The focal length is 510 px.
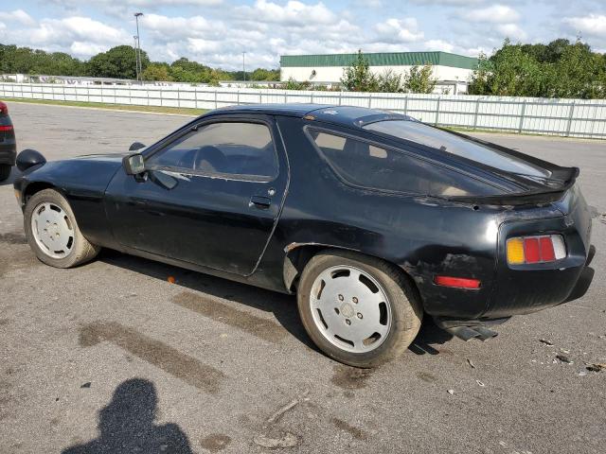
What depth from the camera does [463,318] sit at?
2.81m

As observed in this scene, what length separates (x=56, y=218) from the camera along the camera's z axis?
14.7ft

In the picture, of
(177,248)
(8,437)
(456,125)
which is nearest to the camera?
(8,437)

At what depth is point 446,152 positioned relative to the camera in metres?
3.05

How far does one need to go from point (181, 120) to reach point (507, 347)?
24.8 m

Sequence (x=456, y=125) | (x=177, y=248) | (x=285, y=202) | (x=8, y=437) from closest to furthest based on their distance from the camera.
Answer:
(x=8, y=437) < (x=285, y=202) < (x=177, y=248) < (x=456, y=125)

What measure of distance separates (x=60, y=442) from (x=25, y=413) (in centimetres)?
34

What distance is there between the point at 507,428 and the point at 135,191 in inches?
117

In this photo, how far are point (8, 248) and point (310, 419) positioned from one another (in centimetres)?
408

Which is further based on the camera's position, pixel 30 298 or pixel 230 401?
pixel 30 298

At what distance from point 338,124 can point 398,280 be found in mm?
1091

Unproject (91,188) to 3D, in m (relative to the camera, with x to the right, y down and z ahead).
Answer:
(-1.73, -0.31, 4.16)

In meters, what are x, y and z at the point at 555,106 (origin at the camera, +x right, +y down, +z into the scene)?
(12.45, -5.96, 25.14)

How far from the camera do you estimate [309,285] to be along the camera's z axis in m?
3.16

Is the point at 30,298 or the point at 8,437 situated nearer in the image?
the point at 8,437

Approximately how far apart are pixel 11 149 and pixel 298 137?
650 cm

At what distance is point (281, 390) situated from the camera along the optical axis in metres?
2.85

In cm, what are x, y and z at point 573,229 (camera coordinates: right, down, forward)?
(153, 1, 288)

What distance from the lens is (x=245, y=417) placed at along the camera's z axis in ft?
8.54

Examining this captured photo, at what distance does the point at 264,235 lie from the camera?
3.28m

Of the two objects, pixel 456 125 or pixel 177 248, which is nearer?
pixel 177 248

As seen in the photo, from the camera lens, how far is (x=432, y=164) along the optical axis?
2.92 metres

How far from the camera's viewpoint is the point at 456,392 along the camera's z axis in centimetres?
288
